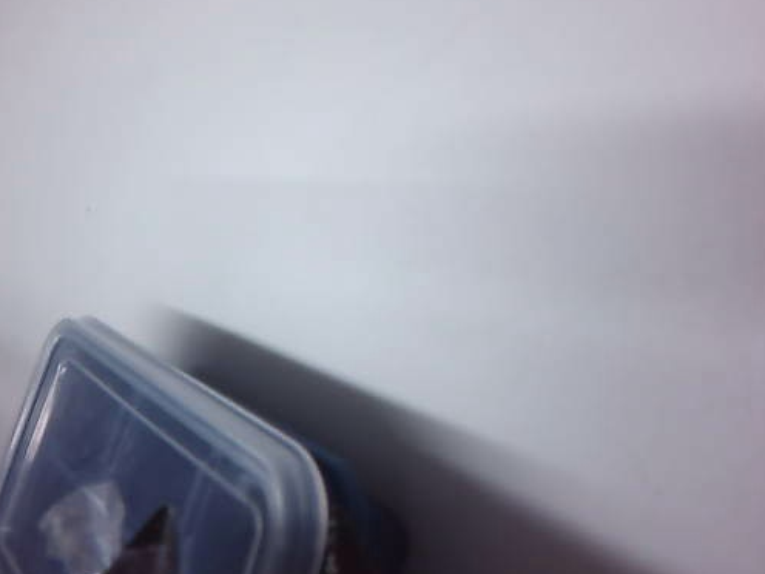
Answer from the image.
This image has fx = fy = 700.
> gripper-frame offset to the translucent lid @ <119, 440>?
left: 3.5 centimetres; down: 3.4 centimetres; forward: 4.5 centimetres
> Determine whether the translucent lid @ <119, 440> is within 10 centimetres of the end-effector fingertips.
yep
